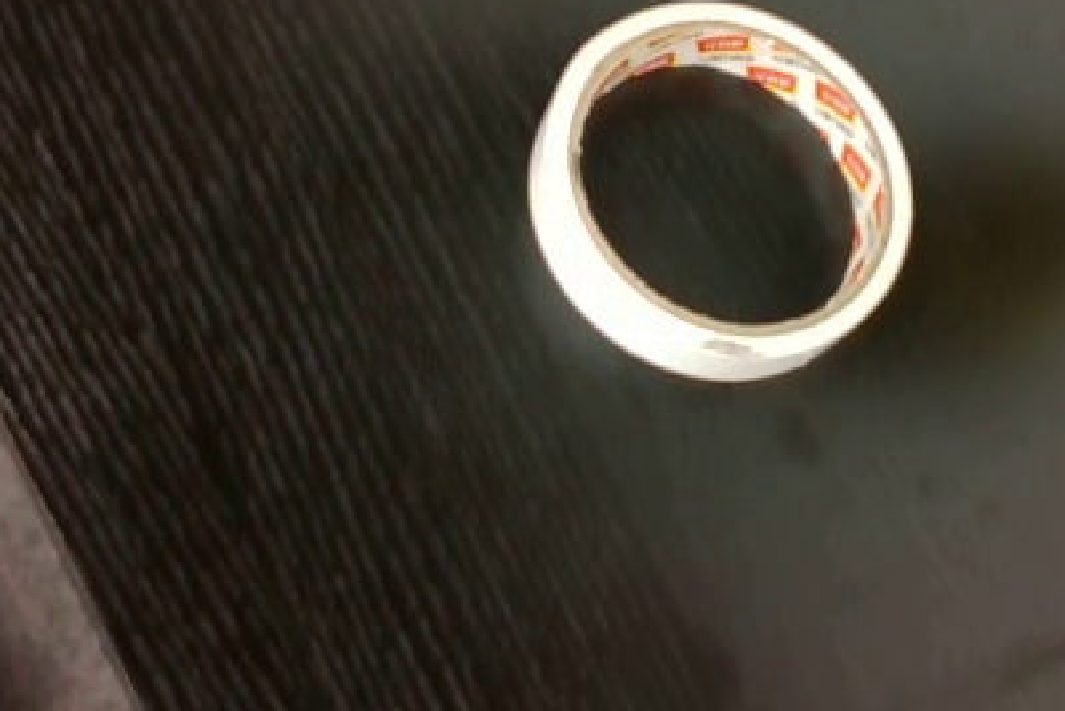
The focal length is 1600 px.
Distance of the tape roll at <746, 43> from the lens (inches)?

15.1 inches.

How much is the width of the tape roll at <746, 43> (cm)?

8.7 centimeters.

